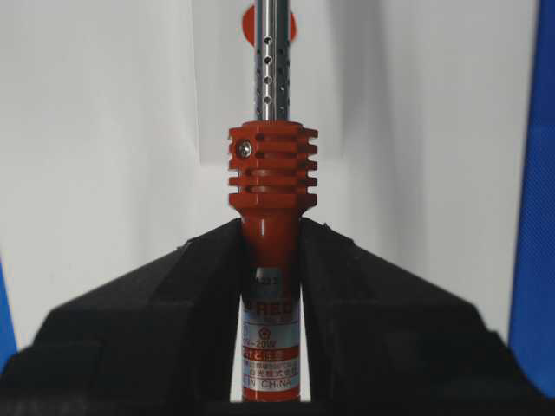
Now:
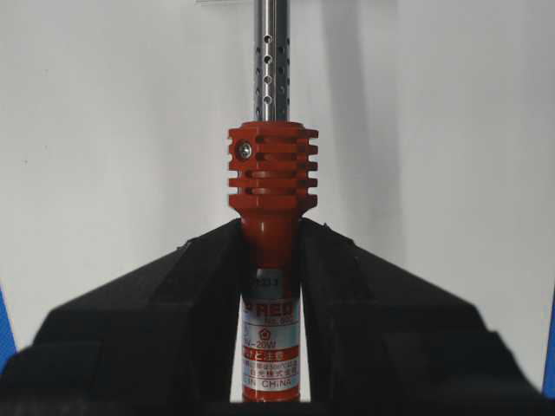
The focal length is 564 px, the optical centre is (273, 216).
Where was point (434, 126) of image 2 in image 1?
[409, 251]
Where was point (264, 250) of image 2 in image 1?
moved
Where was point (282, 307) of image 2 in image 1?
moved
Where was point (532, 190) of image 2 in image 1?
[493, 304]
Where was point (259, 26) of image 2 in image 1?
moved
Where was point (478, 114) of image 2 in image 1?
[446, 242]
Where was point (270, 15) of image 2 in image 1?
moved
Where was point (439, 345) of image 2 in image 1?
on the gripper
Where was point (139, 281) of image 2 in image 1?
on the gripper
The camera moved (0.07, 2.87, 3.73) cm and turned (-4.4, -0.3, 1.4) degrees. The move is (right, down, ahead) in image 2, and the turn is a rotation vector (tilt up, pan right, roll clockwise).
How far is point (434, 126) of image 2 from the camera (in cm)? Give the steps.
Match in image 1: (409, 251)
Lens distortion: small
With the camera's turn undone = (409, 251) rotated by (4.4, 0.3, -1.4) degrees = (412, 204)
Shift in y = 204 − 126 = 78 px
Pixels from centre = 204 − 216 = -12 px
Depth = (focal length × move down − pixels from centre × move ahead) ÷ shift = (564 × 2.87 − (-12) × 3.73) ÷ 78 = (1618.68 − (-44.76)) ÷ 78 = 1663.44 ÷ 78 = 21.3 cm
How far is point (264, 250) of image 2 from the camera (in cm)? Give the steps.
Match in image 1: it moved, so can't triangulate
Depth by eye ≈ 14.9 cm
